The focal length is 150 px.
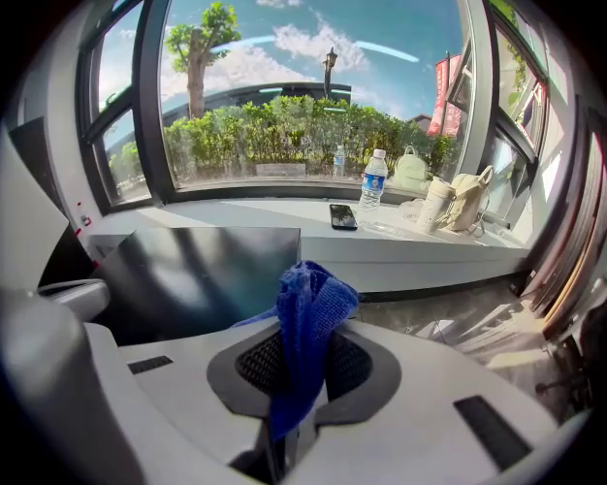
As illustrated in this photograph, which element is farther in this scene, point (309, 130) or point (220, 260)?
point (309, 130)

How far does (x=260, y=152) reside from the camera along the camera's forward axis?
602mm

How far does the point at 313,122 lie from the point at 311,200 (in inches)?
13.55

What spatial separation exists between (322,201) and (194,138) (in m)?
0.700

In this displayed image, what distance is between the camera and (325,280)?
0.283 feet

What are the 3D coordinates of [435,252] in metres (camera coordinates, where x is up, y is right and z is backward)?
(-0.036, 0.475, -0.417)

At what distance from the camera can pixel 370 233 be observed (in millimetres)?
418

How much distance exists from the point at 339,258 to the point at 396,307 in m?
0.465

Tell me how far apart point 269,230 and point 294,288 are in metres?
0.175

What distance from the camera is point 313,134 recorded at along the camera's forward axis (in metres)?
0.556

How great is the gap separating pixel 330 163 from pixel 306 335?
27.93 inches

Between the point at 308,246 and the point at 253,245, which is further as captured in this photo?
the point at 308,246

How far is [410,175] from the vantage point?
25.40 inches

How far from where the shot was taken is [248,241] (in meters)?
0.219

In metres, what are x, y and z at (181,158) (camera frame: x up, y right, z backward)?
(0.439, -0.640, -0.583)

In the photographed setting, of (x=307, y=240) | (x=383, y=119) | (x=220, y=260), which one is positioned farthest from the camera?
(x=383, y=119)

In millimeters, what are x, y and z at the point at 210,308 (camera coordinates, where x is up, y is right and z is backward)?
(-68, -95, -129)

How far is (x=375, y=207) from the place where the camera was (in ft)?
1.323

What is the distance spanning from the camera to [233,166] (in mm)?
632

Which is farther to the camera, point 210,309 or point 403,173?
point 403,173

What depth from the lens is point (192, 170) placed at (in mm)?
626

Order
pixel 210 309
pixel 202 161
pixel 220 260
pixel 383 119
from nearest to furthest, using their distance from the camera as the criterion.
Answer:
pixel 210 309 → pixel 220 260 → pixel 383 119 → pixel 202 161

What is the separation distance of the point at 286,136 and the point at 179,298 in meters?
0.683
